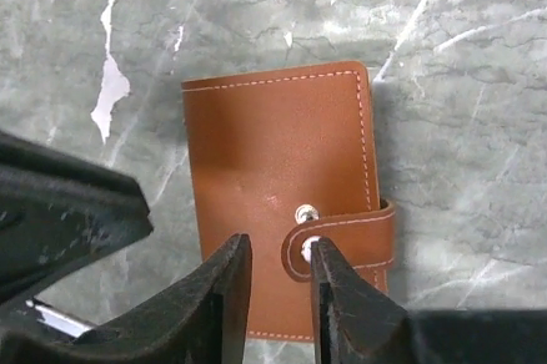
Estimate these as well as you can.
Measure how far the card holder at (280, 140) is from the gripper's fingertips. (Unit: millimetres) Don't use digits.
=> forty-one millimetres
